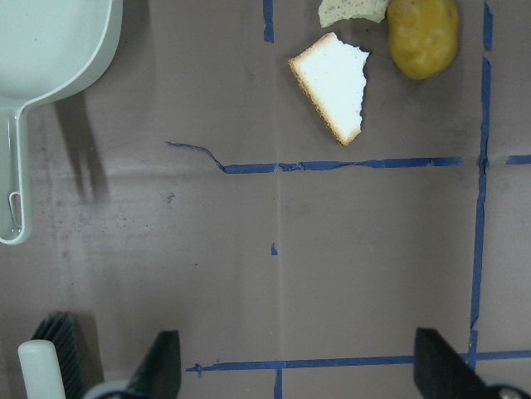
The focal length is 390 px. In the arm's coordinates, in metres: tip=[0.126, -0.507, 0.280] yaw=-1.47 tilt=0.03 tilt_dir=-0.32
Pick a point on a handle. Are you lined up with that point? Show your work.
Handle: at (15, 197)
Where the gripper would land: (275, 229)
Error right in the image ≈ -0.252 m
Error up in the image ≈ 0.049 m
Image right, in the arm's axes = (cos(yaw), sin(yaw)) = (cos(-1.47), sin(-1.47)) = (0.101, -0.995)
Image up, in the arm's axes = (-sin(yaw), cos(yaw)) = (0.995, 0.101)
Move = error right × image right + error up × image up = -0.252 × (0.101, -0.995) + 0.049 × (0.995, 0.101) = (0.023, 0.256) m
Goal = tip + move = (0.126, -0.507) + (0.023, 0.256) = (0.149, -0.251) m
Distance to move = √(0.023² + 0.256²) = 0.257 m
Lined up (within 0.02 m)? 0.257 ≥ 0.02, so no
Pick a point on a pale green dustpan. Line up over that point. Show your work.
Pale green dustpan: at (58, 43)
Where the gripper would land: (275, 229)
Error right in the image ≈ -0.227 m
Error up in the image ≈ 0.209 m
Image right, in the arm's axes = (cos(yaw), sin(yaw)) = (cos(-1.47), sin(-1.47)) = (0.101, -0.995)
Image up, in the arm's axes = (-sin(yaw), cos(yaw)) = (0.995, 0.101)
Move = error right × image right + error up × image up = -0.227 × (0.101, -0.995) + 0.209 × (0.995, 0.101) = (0.185, 0.247) m
Goal = tip + move = (0.126, -0.507) + (0.185, 0.247) = (0.311, -0.260) m
Distance to move = √(0.185² + 0.247²) = 0.309 m
Lined up before the move (within 0.02 m)? 0.309 ≥ 0.02, so no
